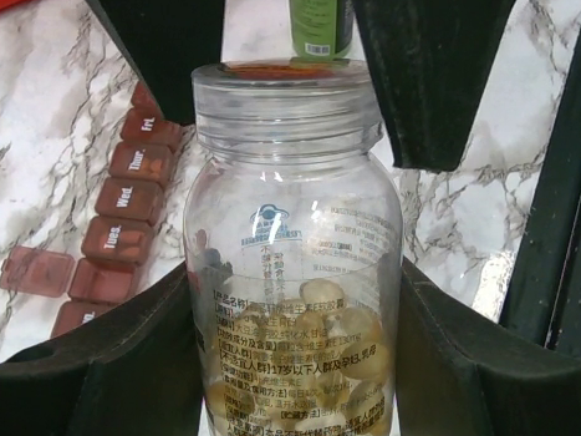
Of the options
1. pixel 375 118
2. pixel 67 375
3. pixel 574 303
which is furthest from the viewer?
pixel 574 303

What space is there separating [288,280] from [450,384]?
0.117 feet

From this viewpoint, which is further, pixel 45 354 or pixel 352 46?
pixel 352 46

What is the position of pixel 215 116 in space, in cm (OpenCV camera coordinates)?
(-1.4, -1.9, 9.0)

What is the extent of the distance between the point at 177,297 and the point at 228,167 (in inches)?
1.33

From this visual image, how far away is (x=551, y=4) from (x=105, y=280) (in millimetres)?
422

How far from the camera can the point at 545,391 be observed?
0.044 m

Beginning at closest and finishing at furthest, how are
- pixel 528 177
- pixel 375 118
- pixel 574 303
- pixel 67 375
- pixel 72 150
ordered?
pixel 67 375
pixel 375 118
pixel 574 303
pixel 528 177
pixel 72 150

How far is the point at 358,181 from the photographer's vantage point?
9.5 cm

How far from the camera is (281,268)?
3.71 inches

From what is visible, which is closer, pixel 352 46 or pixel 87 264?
pixel 87 264

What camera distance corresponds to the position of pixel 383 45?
0.065 meters

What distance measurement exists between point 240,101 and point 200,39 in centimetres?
4.5

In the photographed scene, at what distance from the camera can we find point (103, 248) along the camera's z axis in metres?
0.320

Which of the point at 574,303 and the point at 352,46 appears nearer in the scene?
the point at 574,303

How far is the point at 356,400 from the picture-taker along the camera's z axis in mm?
107

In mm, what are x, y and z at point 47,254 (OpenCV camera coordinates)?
(-153, 23, 318)

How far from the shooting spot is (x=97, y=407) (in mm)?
72

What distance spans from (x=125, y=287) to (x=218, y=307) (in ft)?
0.765

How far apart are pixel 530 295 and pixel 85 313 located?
0.933ft

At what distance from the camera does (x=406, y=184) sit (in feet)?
1.141

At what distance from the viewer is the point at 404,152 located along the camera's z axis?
77 mm

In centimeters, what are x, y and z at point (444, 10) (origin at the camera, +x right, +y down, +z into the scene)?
(2.1, -2.8, 6.4)
